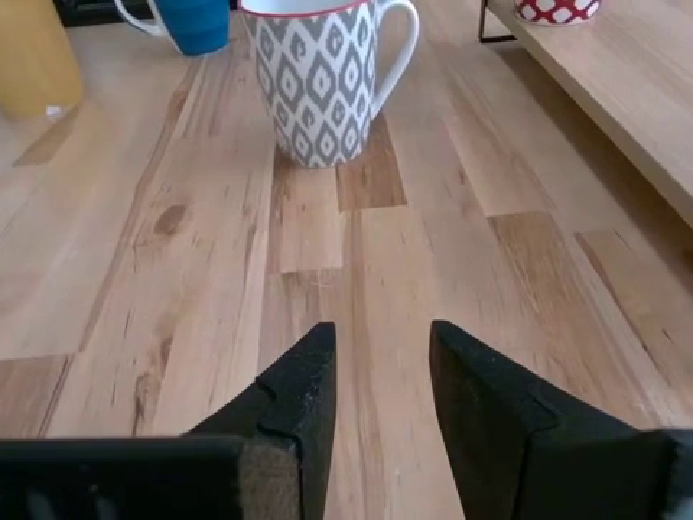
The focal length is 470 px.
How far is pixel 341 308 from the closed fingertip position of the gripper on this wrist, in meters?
0.131

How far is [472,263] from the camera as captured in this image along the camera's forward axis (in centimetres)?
25.6

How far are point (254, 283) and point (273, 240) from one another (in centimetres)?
3.5

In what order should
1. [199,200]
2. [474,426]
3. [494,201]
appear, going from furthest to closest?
[199,200] → [494,201] → [474,426]

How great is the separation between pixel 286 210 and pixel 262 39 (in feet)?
0.343

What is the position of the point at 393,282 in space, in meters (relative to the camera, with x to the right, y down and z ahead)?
(0.025, 0.012, 0.250)

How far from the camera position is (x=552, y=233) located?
26.9cm

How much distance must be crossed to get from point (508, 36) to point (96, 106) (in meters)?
0.410

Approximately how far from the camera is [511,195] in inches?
11.62

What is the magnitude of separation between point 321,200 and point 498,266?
12.0cm

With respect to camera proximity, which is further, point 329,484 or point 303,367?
point 329,484

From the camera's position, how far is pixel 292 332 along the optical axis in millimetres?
230

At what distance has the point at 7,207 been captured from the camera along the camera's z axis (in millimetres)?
327

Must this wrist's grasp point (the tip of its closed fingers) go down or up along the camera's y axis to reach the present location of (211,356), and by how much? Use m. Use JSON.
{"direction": "down", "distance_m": 0.027}

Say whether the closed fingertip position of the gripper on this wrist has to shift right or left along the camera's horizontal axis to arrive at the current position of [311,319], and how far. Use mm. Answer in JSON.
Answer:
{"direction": "left", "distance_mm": 27}

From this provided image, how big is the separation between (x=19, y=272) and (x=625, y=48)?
0.430 metres

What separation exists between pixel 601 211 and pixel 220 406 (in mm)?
238

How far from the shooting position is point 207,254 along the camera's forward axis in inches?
10.88

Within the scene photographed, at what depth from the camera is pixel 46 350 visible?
0.763ft

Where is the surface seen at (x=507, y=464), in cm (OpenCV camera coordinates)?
(2.3, 2.9, 6.7)

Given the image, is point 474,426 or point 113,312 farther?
point 113,312

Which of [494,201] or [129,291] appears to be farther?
[494,201]

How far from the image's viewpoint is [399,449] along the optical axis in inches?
7.29

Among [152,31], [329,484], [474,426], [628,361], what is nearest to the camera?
[474,426]

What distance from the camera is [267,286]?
0.254 metres

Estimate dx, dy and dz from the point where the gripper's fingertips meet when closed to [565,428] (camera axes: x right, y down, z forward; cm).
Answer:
(1.9, 0.3, -4.8)

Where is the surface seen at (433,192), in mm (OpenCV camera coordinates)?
(56, -43, 304)
